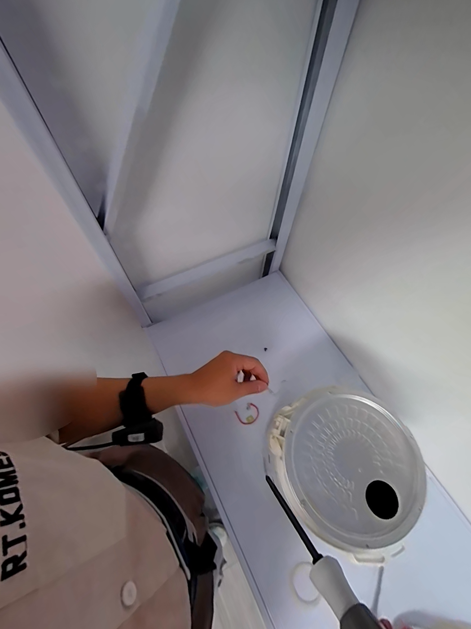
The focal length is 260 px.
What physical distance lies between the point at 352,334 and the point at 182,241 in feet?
1.467

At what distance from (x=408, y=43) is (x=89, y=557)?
66.8cm

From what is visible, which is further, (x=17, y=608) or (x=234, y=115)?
(x=234, y=115)

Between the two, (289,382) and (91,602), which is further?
(289,382)

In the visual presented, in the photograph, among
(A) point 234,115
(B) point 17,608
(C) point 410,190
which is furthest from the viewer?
(C) point 410,190

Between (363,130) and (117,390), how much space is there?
584 mm

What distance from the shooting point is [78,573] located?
20.2cm

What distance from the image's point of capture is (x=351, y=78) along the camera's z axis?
37.8cm

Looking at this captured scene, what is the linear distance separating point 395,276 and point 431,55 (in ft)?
1.103

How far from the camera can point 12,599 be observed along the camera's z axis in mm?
163

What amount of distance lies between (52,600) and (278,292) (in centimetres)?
65.2

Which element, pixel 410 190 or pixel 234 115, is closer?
pixel 234 115

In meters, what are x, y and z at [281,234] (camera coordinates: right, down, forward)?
(0.113, -0.195, 0.644)

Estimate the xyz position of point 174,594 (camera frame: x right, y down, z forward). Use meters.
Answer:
(-0.066, 0.303, 0.285)

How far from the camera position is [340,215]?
0.552m

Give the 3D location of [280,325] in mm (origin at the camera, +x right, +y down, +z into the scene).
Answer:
(117, 29, 689)

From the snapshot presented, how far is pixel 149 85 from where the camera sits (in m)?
0.281

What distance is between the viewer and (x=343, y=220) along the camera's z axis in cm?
55.9

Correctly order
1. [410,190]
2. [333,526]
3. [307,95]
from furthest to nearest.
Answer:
[410,190] → [307,95] → [333,526]

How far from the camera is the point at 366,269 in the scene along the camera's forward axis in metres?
0.585

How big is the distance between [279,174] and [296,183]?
1.53 inches

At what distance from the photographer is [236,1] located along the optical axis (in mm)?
284

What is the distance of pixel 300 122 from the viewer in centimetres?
44.6
